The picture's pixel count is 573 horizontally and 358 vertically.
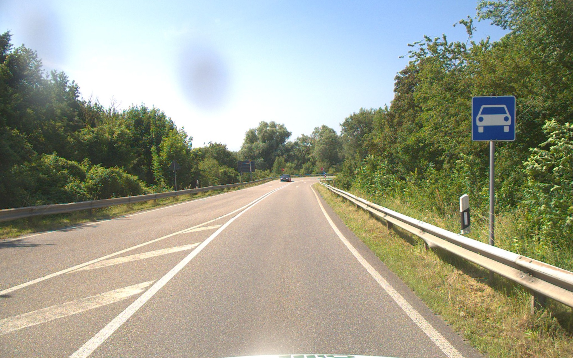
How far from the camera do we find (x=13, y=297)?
240 inches

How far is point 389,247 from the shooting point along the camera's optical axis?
10.6 m

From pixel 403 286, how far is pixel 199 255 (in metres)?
4.18

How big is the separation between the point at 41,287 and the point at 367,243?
7.01 m

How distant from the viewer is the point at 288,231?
14034mm

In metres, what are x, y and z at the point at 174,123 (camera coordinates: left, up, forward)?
(13.30, 5.66, 54.97)

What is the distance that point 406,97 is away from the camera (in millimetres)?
46103

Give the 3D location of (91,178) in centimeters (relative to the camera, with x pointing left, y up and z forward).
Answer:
(1320, -14, 3181)

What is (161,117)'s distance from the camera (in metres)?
54.9

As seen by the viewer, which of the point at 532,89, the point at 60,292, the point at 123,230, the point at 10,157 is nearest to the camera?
the point at 60,292

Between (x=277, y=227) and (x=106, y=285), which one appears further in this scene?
(x=277, y=227)

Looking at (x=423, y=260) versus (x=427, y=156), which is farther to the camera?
(x=427, y=156)

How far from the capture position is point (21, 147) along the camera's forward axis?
2210 centimetres

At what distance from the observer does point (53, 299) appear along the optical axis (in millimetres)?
6026

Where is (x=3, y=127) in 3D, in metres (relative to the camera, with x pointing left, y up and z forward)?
(12.41, 1.99, 20.77)

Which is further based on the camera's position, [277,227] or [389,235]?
[277,227]

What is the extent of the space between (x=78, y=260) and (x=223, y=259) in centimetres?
273

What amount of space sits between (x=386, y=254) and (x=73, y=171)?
27709 mm

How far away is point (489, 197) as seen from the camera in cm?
2051

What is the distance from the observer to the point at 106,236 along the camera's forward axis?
41.8ft

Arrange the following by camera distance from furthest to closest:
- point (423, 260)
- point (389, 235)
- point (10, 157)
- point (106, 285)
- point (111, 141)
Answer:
1. point (111, 141)
2. point (10, 157)
3. point (389, 235)
4. point (423, 260)
5. point (106, 285)

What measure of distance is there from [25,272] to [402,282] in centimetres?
602

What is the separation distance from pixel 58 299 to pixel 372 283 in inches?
169
